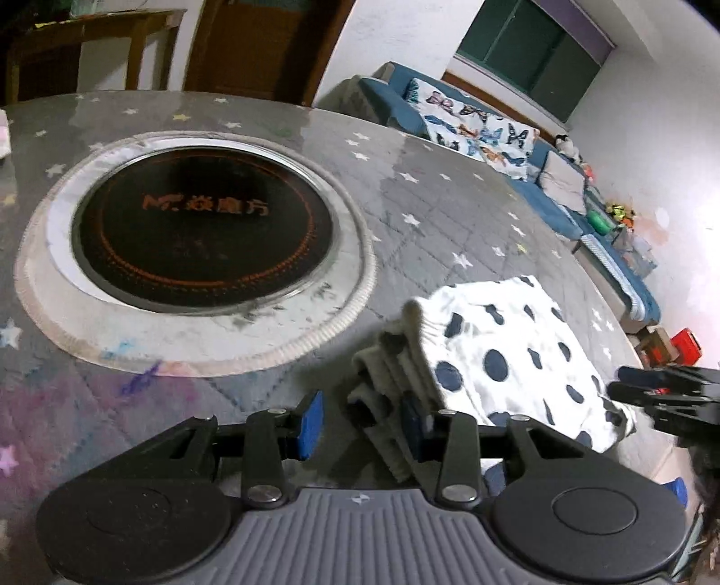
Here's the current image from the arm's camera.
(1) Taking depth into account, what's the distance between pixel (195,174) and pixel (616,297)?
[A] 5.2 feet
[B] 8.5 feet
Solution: [B] 8.5 feet
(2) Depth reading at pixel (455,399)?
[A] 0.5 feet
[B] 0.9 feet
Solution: [A] 0.5 feet
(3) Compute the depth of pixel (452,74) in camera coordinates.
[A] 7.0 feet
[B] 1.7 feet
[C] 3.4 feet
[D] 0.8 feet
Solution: [A] 7.0 feet
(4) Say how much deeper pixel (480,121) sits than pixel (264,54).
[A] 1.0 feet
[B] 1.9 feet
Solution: [A] 1.0 feet
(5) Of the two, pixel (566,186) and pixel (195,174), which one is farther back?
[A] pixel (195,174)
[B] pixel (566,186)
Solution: [B] pixel (566,186)
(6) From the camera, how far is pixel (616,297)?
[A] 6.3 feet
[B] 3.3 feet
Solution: [A] 6.3 feet
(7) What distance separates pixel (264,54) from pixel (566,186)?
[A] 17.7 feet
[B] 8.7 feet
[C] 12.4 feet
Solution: [B] 8.7 feet
